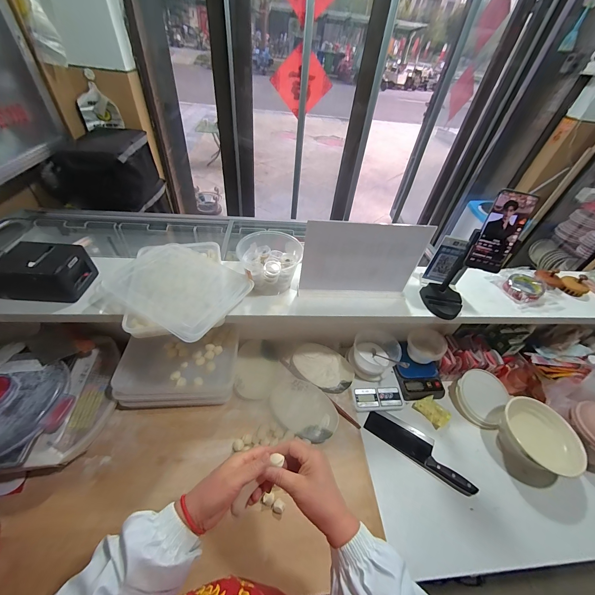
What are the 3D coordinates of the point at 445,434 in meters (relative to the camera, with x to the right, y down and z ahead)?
(0.433, 0.400, 0.771)

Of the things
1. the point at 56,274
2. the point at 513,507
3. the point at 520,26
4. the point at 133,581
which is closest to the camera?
the point at 133,581

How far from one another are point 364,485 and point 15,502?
0.763 metres

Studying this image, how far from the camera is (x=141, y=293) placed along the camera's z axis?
62.6cm

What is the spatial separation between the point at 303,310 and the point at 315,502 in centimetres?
41.9

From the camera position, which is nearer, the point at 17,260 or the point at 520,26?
the point at 17,260

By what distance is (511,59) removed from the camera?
1.571 m

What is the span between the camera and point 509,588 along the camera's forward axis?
3.953ft

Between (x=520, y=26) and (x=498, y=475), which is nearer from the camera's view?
(x=498, y=475)

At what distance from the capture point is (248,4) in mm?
1314

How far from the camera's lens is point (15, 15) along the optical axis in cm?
107.6

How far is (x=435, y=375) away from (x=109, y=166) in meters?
1.707

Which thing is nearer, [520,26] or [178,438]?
[178,438]

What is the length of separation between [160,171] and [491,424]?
217.6cm

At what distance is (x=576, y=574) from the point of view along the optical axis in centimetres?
117.5

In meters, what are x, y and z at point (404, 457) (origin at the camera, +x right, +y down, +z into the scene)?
(0.288, 0.433, 0.714)

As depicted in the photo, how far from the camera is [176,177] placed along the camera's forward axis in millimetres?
2030

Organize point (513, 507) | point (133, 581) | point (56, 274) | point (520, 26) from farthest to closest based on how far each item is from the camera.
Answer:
point (520, 26), point (513, 507), point (56, 274), point (133, 581)

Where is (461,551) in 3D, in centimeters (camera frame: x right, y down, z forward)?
(37.6, 58.0, 60.4)

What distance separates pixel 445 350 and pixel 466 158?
6.080ft

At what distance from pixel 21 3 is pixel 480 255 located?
6.499 ft

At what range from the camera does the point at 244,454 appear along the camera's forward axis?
1.306 feet

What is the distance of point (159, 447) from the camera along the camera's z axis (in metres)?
0.661
